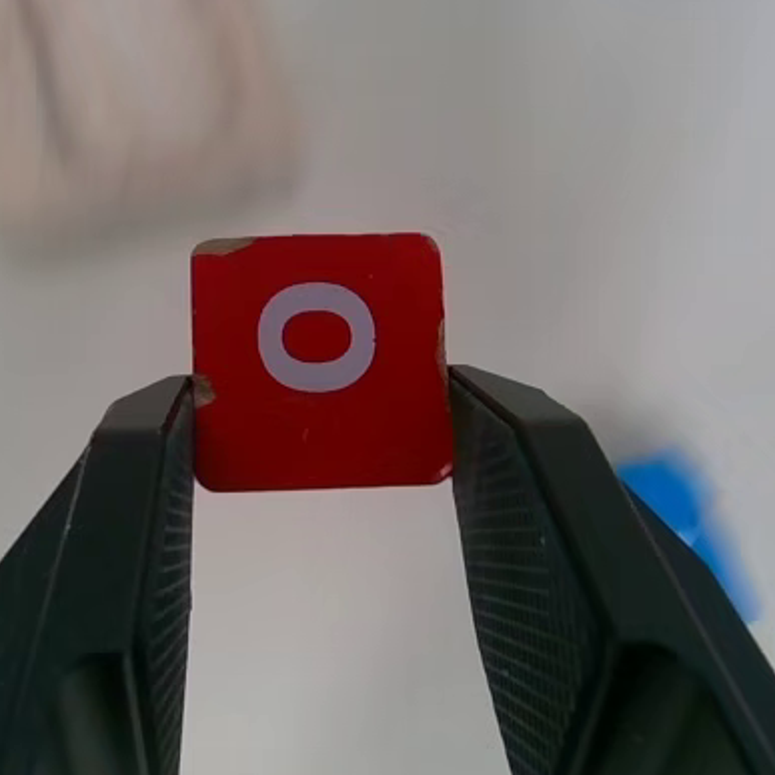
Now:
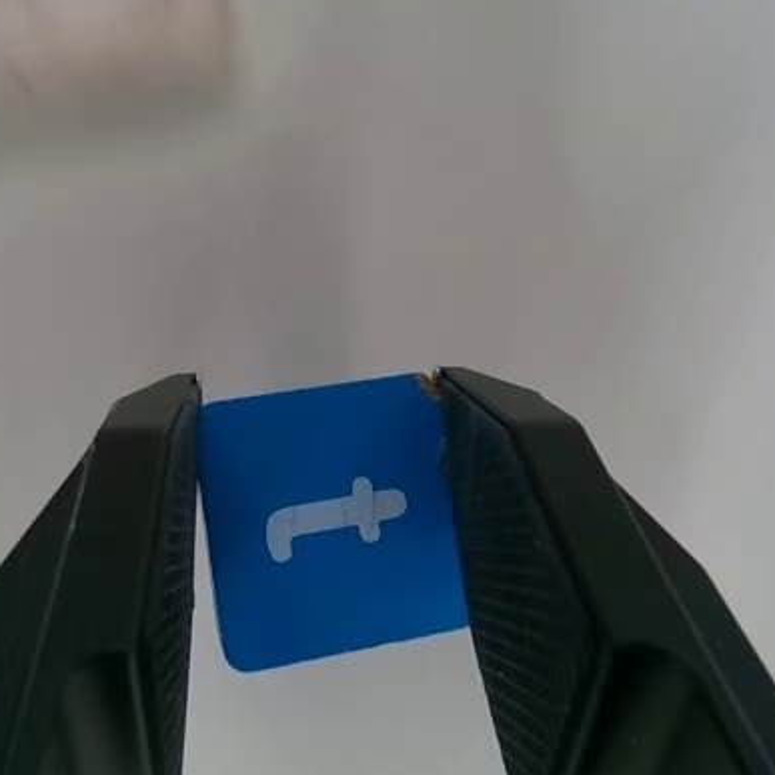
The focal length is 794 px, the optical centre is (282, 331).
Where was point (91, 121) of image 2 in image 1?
[177, 209]
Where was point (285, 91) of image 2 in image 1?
[337, 173]
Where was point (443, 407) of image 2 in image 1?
on the gripper
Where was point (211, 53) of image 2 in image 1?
[273, 145]
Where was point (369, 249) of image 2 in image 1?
hidden
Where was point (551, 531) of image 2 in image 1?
on the gripper
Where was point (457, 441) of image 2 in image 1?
on the gripper
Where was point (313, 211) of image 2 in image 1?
hidden
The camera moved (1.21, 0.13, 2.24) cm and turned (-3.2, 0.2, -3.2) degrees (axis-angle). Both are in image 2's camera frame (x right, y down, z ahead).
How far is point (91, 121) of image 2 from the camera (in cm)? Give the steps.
Same point in image 1: (177, 209)
Lens distortion: small
Without the rotation = (177, 209) rotated by (3.2, -0.2, 3.2) degrees = (181, 157)
Disparity in x = 181 - 91 = 90 px
Pixels from centre = 181 - 282 = -101 px
Depth = (focal length · move right - pixels from centre · move ahead) / disparity = (794 · 1.21 - (-101) · 2.24) / 90 = (960.74 - (-226.24)) / 90 = 1186.98 / 90 = 13.2 cm
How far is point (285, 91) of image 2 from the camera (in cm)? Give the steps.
Same point in image 1: (337, 173)
Lens distortion: small
Without the rotation = (337, 173) rotated by (3.2, -0.2, 3.2) degrees = (345, 130)
Disparity in x = 345 - 285 = 60 px
Pixels from centre = 345 - 282 = 63 px
Depth = (focal length · move right - pixels from centre · move ahead) / disparity = (794 · 1.21 - 63 · 2.24) / 60 = (960.74 - 141.12) / 60 = 819.62 / 60 = 13.7 cm
